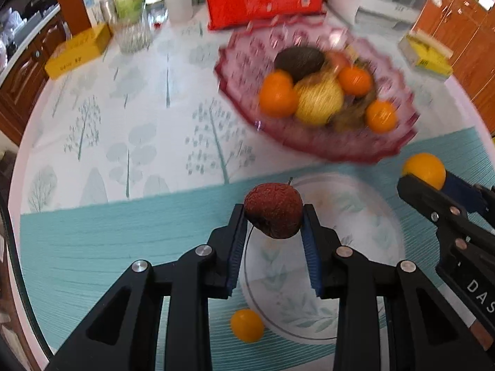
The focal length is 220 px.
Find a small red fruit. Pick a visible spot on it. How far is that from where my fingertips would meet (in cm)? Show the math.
Where the fingertips would meet: at (269, 212), depth ≈ 13.1 cm
Small red fruit: at (274, 210), depth ≈ 10.5 cm
Forward = object depth - fingertip depth = 10.5 - 13.1 = -2.6 cm
Right of the fingertips ≈ 0.2 cm
Down from the fingertips ≈ -0.8 cm
Distance = √(forward² + right² + down²) = √((-2.6)² + 0.2² + (-0.8)²) = 2.7 cm
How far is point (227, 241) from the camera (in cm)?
8.6
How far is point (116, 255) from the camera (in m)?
0.182
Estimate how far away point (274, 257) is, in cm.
20.7
